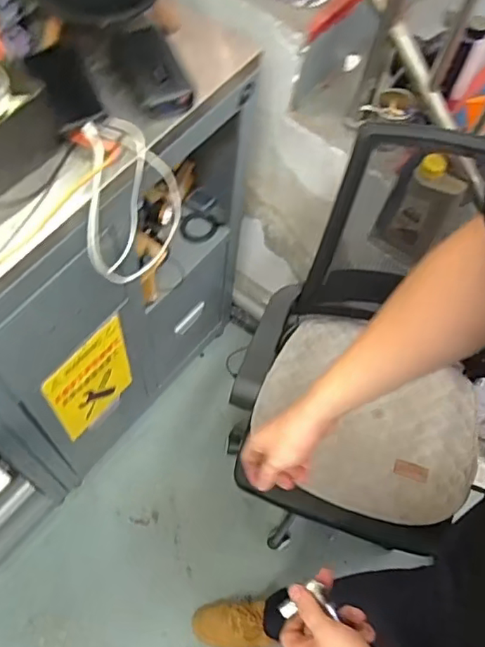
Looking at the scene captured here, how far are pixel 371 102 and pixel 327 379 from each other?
31.85 inches

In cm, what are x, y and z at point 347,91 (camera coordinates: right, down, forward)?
(21.9, -48.1, 131.5)

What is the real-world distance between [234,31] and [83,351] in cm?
62.4

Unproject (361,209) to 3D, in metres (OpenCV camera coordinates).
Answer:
(0.247, -0.227, 1.256)

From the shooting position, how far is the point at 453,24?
3.746 ft

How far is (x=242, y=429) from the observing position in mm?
1500

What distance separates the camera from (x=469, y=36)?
108.7 cm

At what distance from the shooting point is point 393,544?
1.085m

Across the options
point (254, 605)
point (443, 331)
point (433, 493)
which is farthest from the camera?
point (254, 605)

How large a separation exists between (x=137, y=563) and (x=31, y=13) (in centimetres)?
121.7

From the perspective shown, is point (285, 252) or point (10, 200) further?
point (285, 252)

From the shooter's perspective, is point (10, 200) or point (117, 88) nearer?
point (10, 200)

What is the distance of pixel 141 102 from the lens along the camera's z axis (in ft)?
2.872

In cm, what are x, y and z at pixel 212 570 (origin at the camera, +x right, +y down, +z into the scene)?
(-8.2, 66.8, 137.4)

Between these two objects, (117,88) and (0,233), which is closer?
(0,233)

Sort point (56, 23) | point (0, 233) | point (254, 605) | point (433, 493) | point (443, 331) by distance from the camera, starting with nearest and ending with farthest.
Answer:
point (443, 331) → point (0, 233) → point (56, 23) → point (433, 493) → point (254, 605)

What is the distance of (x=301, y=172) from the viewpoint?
1.322m

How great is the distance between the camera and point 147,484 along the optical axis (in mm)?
1492

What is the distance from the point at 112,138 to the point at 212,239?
429 millimetres

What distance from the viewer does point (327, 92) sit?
1.315m

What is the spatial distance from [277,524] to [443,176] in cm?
95.4

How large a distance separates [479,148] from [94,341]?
73.7 centimetres

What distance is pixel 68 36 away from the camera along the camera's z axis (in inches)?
36.19
